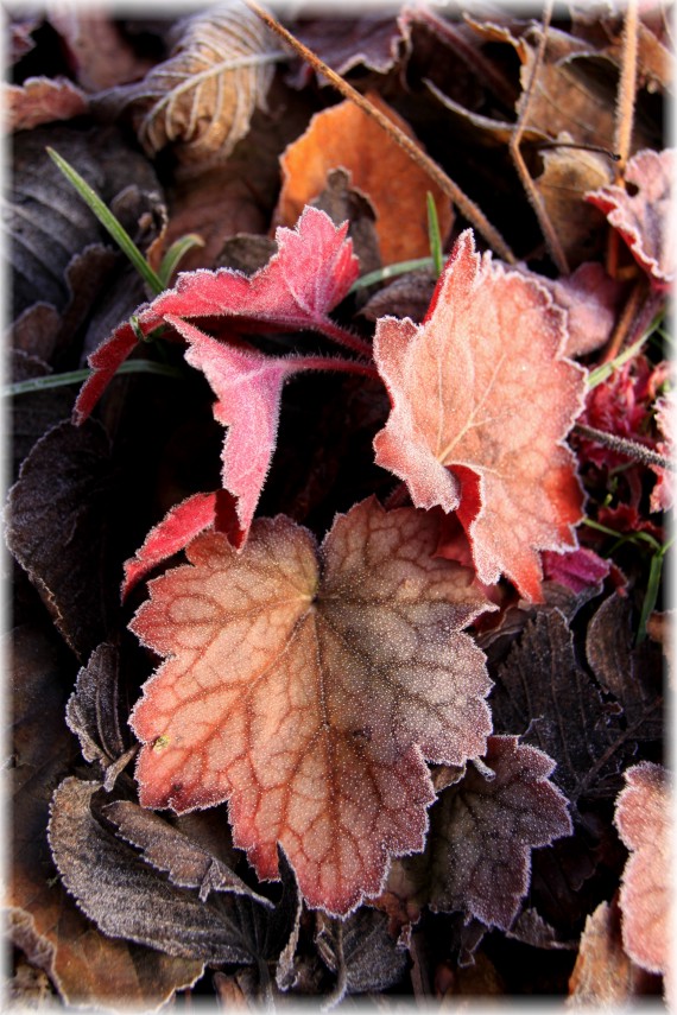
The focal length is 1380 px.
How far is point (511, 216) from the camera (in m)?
0.321
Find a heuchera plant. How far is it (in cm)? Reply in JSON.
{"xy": [367, 598], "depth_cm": 26.0}
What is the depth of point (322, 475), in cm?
27.8
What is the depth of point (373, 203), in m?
0.314
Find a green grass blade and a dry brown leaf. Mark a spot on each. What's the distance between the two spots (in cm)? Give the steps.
Green grass blade: pixel (108, 222), depth ~ 28.2 cm
Dry brown leaf: pixel (366, 177), depth ~ 31.7 cm
Difference in the image plane ~ 5.6 cm
Depth difference = 31.7 - 28.2 = 3.5 cm
Total distance = sqrt(difference in the image plane**2 + depth difference**2) = sqrt(5.6**2 + 3.5**2) = 6.6 cm
